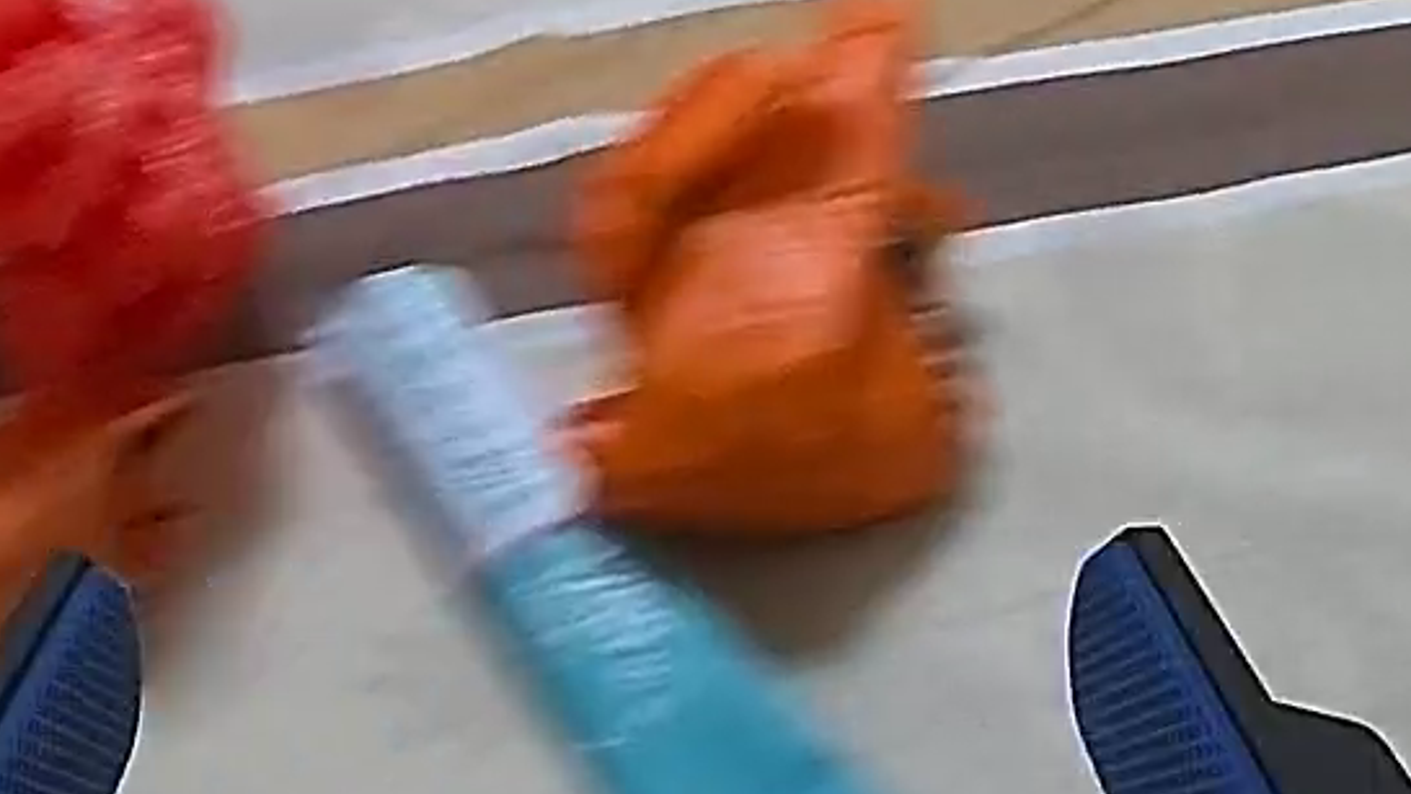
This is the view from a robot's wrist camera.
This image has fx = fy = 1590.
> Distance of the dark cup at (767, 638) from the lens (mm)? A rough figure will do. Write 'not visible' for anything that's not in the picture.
not visible
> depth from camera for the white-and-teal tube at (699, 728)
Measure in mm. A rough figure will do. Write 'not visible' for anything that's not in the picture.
About 160 millimeters from the camera.
